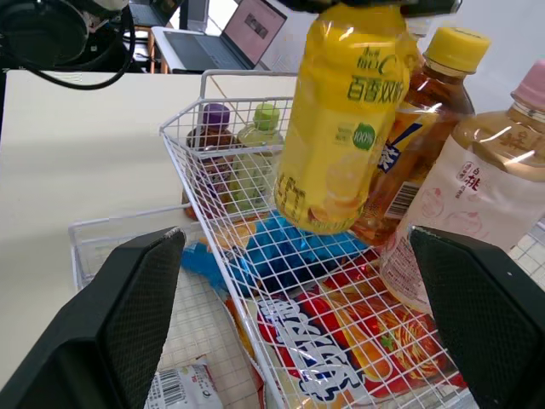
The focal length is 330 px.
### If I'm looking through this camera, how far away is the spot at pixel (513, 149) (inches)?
Approximately 6.7 in

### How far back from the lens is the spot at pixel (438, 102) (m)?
Approximately 0.212 m

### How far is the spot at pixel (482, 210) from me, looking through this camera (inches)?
Approximately 7.2 in

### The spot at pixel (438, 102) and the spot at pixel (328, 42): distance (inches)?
Approximately 3.9 in

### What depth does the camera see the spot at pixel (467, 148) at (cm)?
Approximately 18.3 cm

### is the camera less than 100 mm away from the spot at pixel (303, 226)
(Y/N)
N

